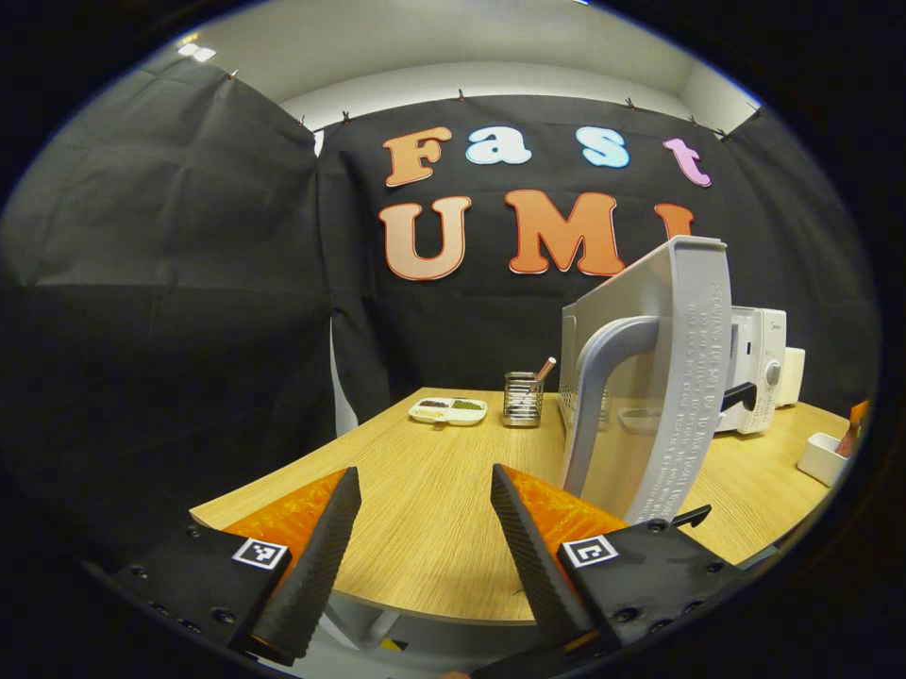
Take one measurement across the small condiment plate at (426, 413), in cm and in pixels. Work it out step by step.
Real size ~ 16.2 cm
Opposite edges: (411, 408), (485, 413)
Size in the image = sqrt((485 - 411)**2 + (413 - 408)**2) = 74 px
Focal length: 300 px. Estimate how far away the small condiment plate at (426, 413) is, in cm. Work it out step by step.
Depth = focal length * real size / size in the image = 300 * 16.2 / 74 = 65.7 cm
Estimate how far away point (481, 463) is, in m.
0.398
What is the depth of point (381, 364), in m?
1.143
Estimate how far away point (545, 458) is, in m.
0.400
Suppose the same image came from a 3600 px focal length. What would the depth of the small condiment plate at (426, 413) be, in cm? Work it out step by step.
Depth = focal length * real size / size in the image = 3600 * 16.2 / 74 = 788.1 cm
